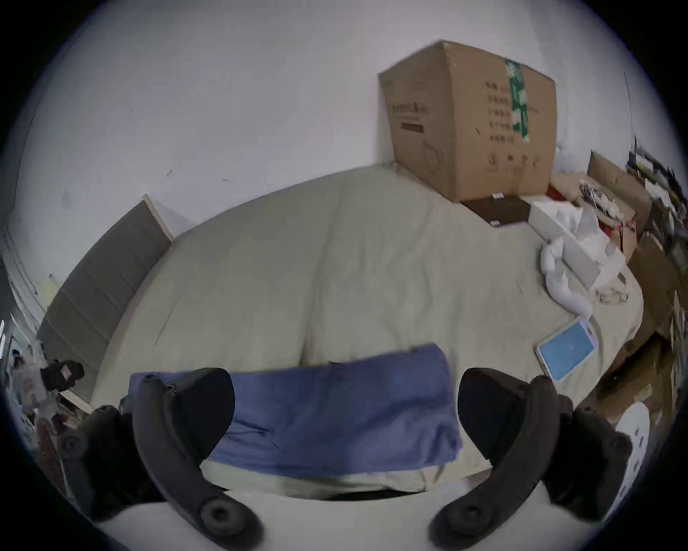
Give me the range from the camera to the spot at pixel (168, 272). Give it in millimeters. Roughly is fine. 681
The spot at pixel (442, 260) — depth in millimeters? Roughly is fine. 394
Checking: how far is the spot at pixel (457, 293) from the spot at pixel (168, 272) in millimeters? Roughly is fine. 1040
